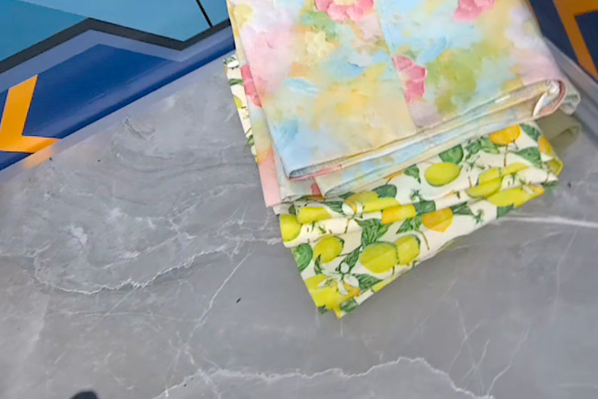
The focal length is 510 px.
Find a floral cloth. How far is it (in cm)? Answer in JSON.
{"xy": [392, 49], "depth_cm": 37.8}
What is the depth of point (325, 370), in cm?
31.8
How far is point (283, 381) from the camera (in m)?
0.32
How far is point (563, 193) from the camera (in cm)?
35.2
